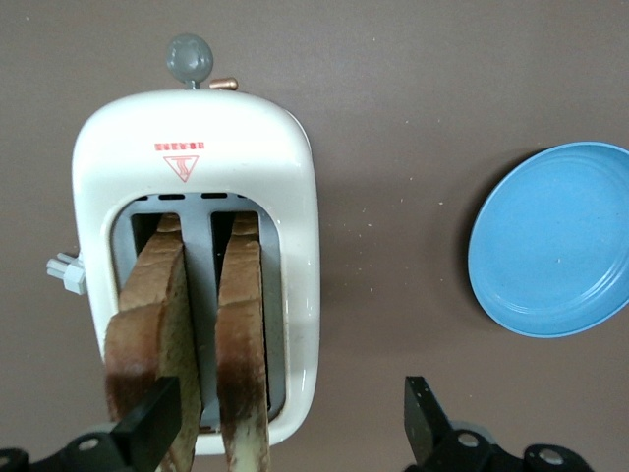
<question>The blue plate at (548, 260): which way does the tan bread slice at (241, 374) have to move to get there, right or left?</question>
<answer>right</answer>
<question>which direction in depth does the blue plate at (548, 260) travel to get to the tan bread slice: farther from the camera or closer to it?</question>
<answer>closer</answer>
<question>Moving the blue plate at (548, 260) toward the tan bread slice: up or down, as seen in the picture?</question>
<answer>down</answer>
